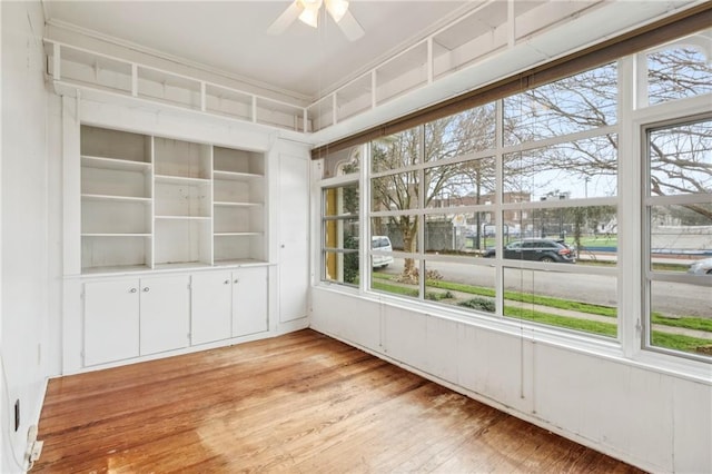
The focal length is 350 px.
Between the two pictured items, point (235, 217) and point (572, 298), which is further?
point (235, 217)

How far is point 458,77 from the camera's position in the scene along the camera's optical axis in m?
2.55

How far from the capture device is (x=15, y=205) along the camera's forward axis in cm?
172

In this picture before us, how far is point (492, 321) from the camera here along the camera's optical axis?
2.73m

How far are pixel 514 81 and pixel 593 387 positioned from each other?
2049 millimetres

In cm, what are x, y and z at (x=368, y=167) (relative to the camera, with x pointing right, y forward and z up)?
(14, 389, 77)

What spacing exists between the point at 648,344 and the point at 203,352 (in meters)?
3.78

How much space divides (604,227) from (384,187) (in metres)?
2.06

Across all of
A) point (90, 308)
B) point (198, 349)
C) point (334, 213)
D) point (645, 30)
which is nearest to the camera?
point (645, 30)

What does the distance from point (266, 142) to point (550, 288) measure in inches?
132

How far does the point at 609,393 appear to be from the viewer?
6.61 feet

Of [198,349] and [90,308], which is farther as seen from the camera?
[198,349]

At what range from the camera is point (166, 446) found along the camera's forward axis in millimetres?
2121

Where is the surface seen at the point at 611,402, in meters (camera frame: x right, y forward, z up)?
(1.46, 2.00, -0.95)

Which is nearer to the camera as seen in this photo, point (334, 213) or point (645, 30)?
point (645, 30)

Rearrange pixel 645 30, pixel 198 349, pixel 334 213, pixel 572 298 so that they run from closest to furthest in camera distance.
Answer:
pixel 645 30
pixel 572 298
pixel 198 349
pixel 334 213

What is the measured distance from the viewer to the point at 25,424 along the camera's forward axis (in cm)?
197

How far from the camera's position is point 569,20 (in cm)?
208

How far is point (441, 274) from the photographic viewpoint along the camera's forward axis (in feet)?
10.5

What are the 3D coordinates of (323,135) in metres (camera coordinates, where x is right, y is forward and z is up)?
(-0.39, 4.14, 1.20)

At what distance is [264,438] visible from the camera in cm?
220

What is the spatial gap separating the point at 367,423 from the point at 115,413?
180 centimetres

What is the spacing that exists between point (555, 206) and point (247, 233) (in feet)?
10.7
